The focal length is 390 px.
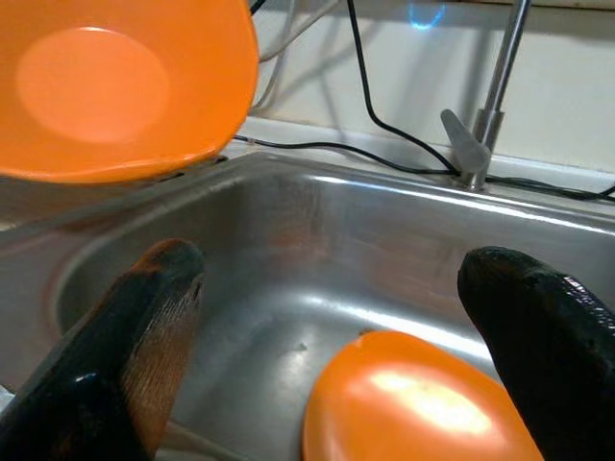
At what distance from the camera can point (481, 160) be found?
0.39 metres

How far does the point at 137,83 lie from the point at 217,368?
0.26 metres

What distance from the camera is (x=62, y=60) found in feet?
0.76

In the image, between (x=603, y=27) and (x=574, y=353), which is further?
(x=603, y=27)

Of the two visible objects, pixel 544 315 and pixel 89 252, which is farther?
pixel 89 252

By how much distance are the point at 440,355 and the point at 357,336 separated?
0.09 meters

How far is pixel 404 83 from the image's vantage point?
0.49 m

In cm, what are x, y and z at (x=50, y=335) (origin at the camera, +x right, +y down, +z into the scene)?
(-10.4, 4.5, 15.3)

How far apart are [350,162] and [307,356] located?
0.822 feet

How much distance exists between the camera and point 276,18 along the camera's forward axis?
50.5cm

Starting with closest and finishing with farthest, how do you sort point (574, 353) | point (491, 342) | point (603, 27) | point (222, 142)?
point (574, 353), point (491, 342), point (222, 142), point (603, 27)

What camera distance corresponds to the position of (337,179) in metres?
0.44

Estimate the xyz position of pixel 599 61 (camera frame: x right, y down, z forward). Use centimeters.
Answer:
(31.9, -17.8, 41.7)

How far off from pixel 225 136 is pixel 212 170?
0.651 feet

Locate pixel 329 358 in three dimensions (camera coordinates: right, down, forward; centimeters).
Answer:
(2.3, 14.6, 41.2)

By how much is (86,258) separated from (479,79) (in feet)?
1.50

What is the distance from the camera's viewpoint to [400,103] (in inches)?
19.51

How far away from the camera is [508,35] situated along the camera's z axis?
14.95 inches

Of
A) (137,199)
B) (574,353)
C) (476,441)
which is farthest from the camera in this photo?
(476,441)

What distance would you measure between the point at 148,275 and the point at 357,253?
39.5cm

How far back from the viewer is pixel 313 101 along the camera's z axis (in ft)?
1.74

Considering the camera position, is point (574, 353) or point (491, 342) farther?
point (491, 342)

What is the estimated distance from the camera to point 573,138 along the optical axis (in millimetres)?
451
